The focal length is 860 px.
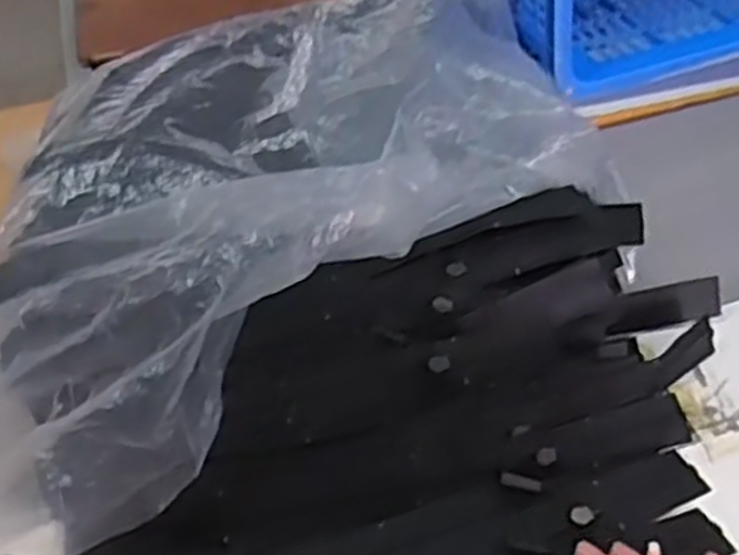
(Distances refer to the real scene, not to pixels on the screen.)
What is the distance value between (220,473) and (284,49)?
35.1 centimetres

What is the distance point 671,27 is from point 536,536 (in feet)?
2.031

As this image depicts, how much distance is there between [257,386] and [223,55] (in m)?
0.289

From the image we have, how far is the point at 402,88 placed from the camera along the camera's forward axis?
23.03 inches

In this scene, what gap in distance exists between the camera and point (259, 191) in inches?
17.89

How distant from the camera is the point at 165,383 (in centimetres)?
43.4

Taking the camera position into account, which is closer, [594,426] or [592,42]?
[594,426]

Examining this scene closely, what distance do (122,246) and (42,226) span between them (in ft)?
0.348

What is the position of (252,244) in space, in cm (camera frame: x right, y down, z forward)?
(-6.1, -1.7, 43.5)

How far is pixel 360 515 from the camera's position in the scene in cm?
51.3

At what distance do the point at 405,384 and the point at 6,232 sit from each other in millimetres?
292

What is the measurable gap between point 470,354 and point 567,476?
89 millimetres

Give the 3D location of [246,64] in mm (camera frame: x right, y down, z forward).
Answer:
(-99, -171, 672)

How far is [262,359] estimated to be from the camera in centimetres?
55.6

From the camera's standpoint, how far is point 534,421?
1.755 ft

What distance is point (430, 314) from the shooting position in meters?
0.564

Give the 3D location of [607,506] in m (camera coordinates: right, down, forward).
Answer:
(0.135, 0.131, 0.524)

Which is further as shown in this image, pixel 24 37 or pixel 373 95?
pixel 24 37

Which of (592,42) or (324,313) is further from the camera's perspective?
(592,42)

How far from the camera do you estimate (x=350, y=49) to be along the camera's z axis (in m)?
0.664

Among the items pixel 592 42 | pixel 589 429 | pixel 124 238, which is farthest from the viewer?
pixel 592 42

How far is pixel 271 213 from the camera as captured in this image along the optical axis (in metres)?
0.442

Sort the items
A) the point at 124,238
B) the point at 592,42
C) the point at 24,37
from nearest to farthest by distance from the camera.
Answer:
the point at 124,238 < the point at 592,42 < the point at 24,37
